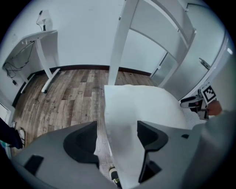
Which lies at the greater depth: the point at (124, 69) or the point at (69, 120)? The point at (124, 69) is further.
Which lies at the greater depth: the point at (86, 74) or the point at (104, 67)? The point at (104, 67) is further.
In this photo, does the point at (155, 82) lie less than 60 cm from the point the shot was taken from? No
